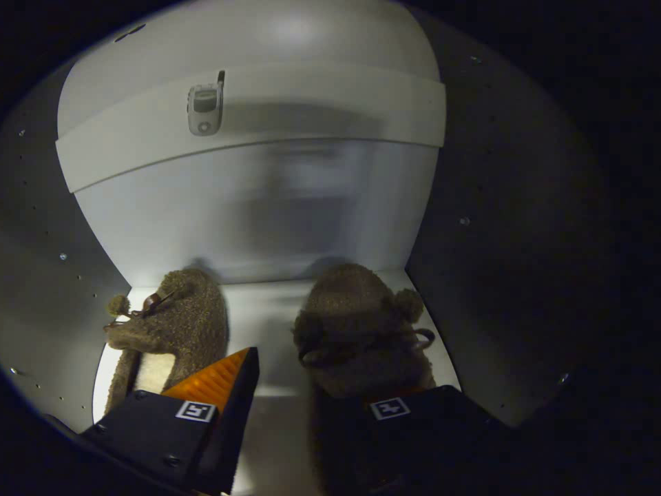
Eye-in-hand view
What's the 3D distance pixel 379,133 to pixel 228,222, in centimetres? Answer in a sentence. It's about 14.2 centimeters.
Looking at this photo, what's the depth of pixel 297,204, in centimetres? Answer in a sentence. It's about 17.2 centimeters away.
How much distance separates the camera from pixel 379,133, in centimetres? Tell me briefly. 14.0 centimeters, roughly.
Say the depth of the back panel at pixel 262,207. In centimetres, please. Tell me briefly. About 16.7 centimeters.
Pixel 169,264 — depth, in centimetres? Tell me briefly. 19.0 centimeters, roughly.
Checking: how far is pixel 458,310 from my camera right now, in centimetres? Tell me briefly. About 15.6 centimeters from the camera.
